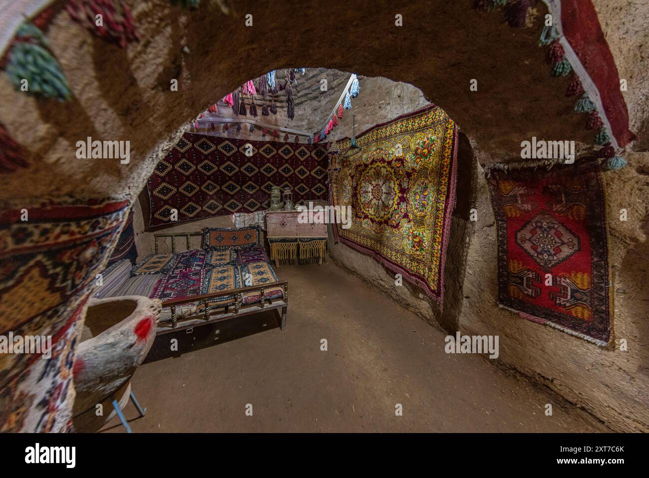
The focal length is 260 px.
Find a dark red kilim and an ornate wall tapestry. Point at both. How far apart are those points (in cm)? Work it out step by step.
Dark red kilim: pixel (553, 247), depth ≈ 134.8 cm
Ornate wall tapestry: pixel (401, 195), depth ≈ 229.1 cm
Difference in the image plane ≈ 68.2 cm
Depth difference = 229.1 - 134.8 = 94.3 cm
Total distance = √(difference in the image plane² + depth difference²) = √(68.2² + 94.3²) = 116.4 cm
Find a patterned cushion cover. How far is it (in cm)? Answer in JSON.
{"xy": [230, 238], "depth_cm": 334.1}
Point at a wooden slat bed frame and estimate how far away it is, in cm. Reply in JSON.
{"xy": [218, 307], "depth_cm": 190.5}
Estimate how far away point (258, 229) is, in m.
3.498
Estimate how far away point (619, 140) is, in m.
1.100
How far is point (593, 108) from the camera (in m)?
1.025
